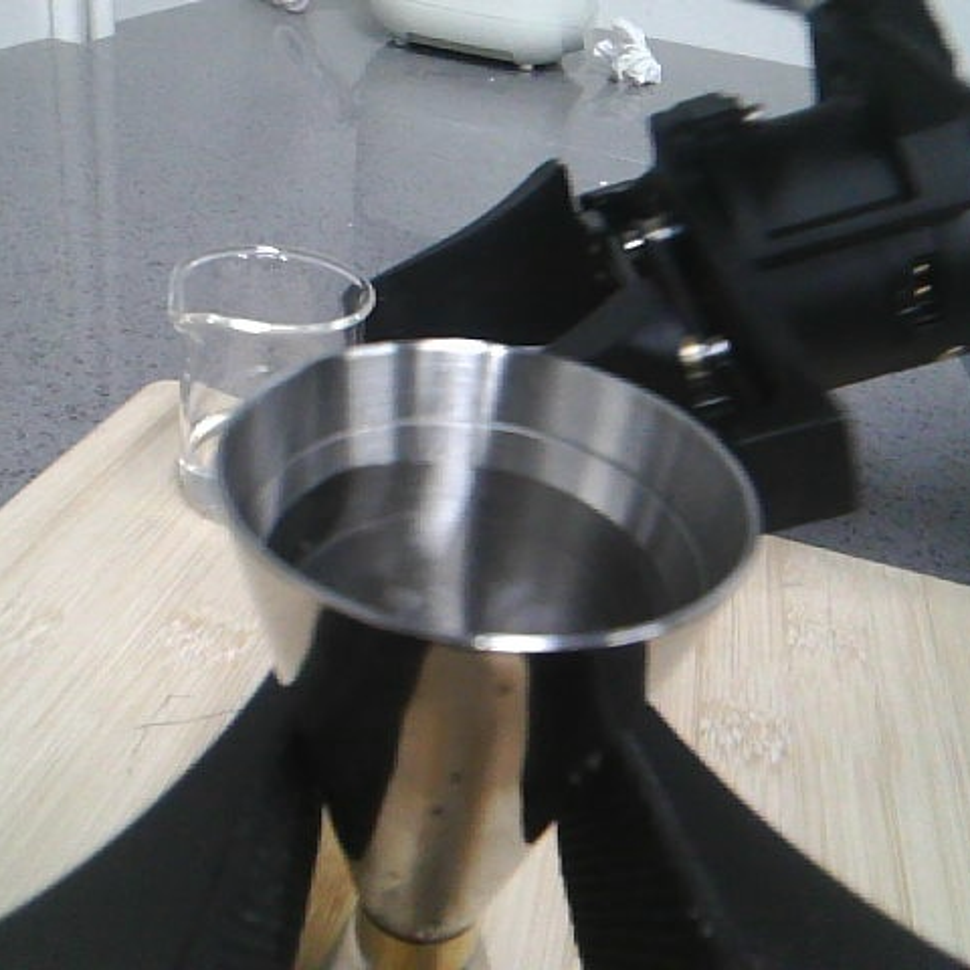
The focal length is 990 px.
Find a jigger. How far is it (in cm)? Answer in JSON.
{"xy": [469, 520], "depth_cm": 11.3}
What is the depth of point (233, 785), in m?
0.084
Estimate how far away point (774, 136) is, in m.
0.220
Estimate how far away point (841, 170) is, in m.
0.213
